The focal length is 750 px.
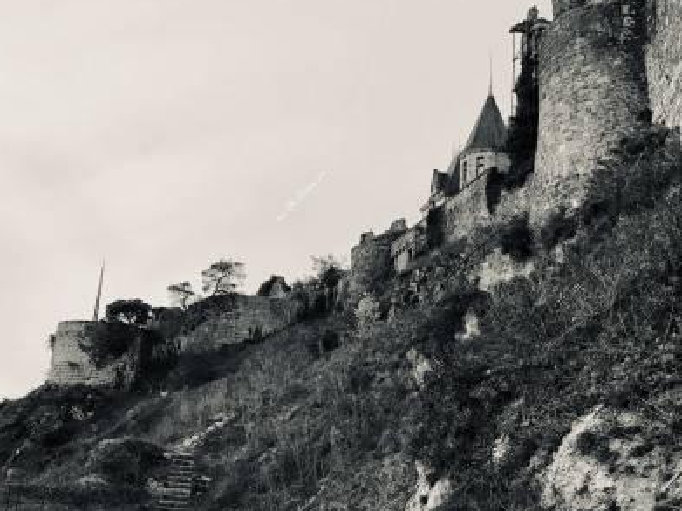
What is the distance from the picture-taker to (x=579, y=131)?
15.5 m

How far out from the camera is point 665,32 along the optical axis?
14.2m

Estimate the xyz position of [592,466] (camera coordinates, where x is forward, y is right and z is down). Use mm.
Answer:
(4837, 1598, 1339)

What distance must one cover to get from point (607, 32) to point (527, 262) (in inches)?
208

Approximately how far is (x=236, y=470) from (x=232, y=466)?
0.57 m

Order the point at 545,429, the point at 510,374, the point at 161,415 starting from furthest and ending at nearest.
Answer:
1. the point at 161,415
2. the point at 510,374
3. the point at 545,429

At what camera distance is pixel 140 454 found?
1828 cm

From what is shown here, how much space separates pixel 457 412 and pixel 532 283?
7.63m

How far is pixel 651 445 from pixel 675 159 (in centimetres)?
900

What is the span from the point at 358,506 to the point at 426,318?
27.8 feet

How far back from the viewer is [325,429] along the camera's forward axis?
1454 cm

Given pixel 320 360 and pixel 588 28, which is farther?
pixel 320 360

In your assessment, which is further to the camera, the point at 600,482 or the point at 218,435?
the point at 218,435

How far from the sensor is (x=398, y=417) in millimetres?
12654

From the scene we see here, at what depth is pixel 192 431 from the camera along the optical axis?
22.2 meters

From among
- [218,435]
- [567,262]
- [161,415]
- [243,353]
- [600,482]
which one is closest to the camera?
[600,482]

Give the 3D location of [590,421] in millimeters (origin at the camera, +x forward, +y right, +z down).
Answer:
(5205, 1714, 1135)

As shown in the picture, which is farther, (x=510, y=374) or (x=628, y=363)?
(x=510, y=374)

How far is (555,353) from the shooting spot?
6.38m

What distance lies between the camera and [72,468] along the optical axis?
23.0m

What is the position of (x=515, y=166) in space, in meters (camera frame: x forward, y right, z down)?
(20.93, 4.91, -2.51)

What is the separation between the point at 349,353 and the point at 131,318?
93.8 ft

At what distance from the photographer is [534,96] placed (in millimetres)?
21511
